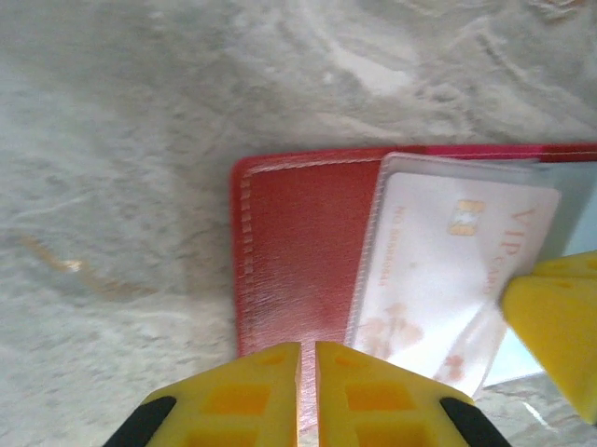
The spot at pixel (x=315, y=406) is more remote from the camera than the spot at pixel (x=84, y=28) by 6.1cm.
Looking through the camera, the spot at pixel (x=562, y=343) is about 10.2cm away.
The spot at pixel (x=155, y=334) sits 10.6cm from the camera.
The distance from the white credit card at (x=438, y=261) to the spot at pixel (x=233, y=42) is 8.7cm.
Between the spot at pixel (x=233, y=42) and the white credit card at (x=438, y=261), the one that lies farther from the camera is the white credit card at (x=438, y=261).
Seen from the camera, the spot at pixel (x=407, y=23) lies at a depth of 9.2cm.
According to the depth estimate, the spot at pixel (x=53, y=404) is 10.5cm from the camera.
